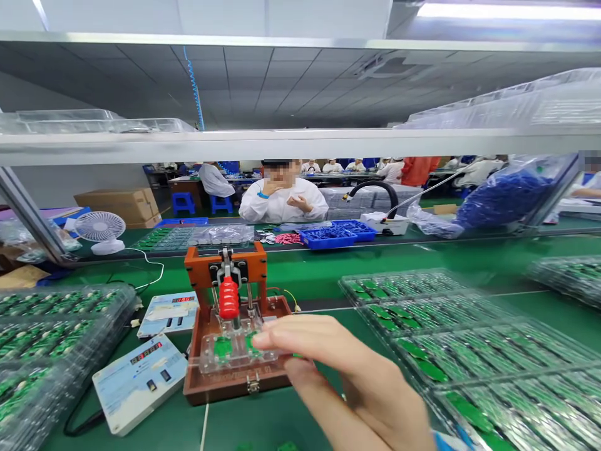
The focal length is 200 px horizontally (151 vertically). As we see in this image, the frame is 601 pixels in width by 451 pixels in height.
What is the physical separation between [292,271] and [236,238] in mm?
411

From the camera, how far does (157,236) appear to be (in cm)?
84.8

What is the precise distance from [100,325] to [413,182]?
4.818 meters

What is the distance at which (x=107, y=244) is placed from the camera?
0.698 m

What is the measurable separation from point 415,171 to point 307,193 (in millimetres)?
3512

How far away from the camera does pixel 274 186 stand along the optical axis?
1058 mm

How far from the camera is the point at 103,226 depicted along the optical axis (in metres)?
0.643

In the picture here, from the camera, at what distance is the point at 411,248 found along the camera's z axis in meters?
1.235

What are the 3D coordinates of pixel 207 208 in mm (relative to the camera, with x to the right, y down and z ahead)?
(-1978, -480, 3859)

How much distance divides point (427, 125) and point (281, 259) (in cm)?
84.2

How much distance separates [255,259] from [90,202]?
234.9 cm

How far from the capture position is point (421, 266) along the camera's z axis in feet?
4.280

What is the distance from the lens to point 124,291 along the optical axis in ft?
1.317

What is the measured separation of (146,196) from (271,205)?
174.5cm

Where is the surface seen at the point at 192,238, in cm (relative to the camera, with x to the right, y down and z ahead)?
(-48.2, 7.5, 79.9)

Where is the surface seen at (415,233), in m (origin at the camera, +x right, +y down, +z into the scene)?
(0.553, 0.054, 1.111)

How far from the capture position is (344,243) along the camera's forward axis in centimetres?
84.6

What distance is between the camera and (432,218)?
117.0cm
